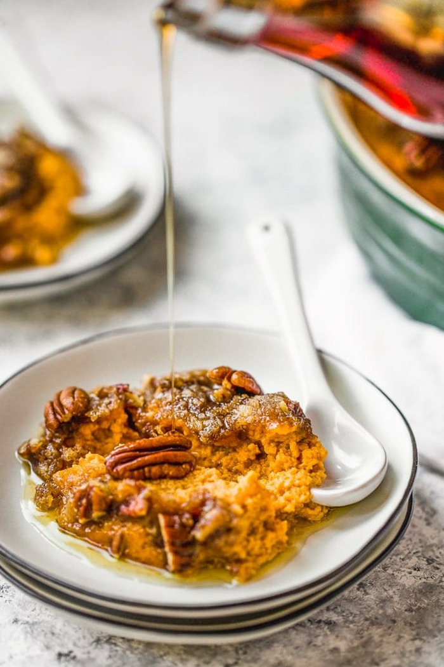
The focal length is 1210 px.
- Determine whether the sweet potato casserole serving located at (179, 470) is located at a distance greater than 260 mm from the camera.
A. Yes B. No
- A.
- Tell me: the pecan half located at (152, 458) or the spoon handle located at (288, 302), which is nearer the camera?
A. the spoon handle B. the pecan half
- B.
- In this picture, how far from the camera is the surface at (82, 185)?
A. 1262 mm B. 634 mm
- B.
- Estimate the extra distance from the camera to the syrup stream located at (170, 190) compared with the surface at (0, 536).
A. 213 mm B. 54 mm C. 86 mm D. 135 mm
- C.
- How far back from the lens is the white ceramic spoon located at (316, 396)?
A. 855 mm B. 458 mm
- B.
